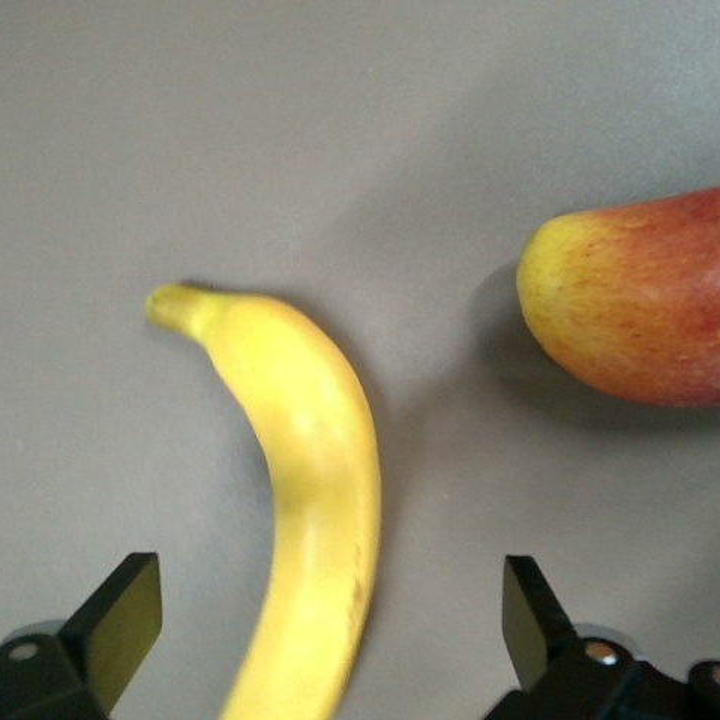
Up or down from the gripper's aim in the wrist cam: how far to the banana @ (315,482) (millimeters)? Don't use digits.
=> Up: twenty-four millimetres
Need the left-right offset of the banana @ (315,482) wrt the fingertips. (Unit: millimeters) Don't use digits.
=> Left: six millimetres
Going 49 millimetres along the direction the fingers point: short of the banana @ (315,482) still?
=> No
